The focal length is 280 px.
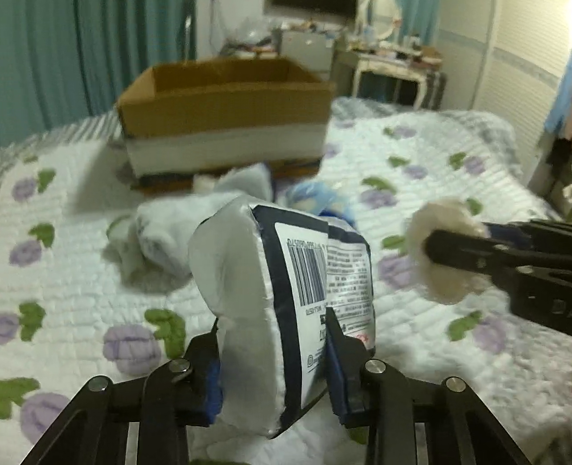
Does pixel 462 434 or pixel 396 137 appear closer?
pixel 462 434

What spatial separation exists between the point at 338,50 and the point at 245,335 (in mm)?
2330

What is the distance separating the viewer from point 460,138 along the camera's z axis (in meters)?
0.384

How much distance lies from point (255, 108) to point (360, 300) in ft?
0.648

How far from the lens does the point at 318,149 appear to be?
29.9 cm

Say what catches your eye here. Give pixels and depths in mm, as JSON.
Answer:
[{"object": "white cloth", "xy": [162, 235], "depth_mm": 192}, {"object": "open cardboard box", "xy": [229, 115], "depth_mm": 238}]

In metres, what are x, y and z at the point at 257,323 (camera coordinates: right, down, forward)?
(-0.008, 0.027, 0.077)

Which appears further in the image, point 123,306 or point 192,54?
point 192,54

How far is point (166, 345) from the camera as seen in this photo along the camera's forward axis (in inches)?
6.76

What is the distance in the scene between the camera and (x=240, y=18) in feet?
5.043

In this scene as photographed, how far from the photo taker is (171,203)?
0.211m

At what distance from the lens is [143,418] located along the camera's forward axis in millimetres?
48

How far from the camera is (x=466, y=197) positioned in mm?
328

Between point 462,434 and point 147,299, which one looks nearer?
point 462,434

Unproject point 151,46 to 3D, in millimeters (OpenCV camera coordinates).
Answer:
(-961, -1384, 1492)

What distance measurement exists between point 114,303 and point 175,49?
2116mm

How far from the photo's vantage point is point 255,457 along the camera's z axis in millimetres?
119

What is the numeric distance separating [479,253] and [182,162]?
25.9 cm
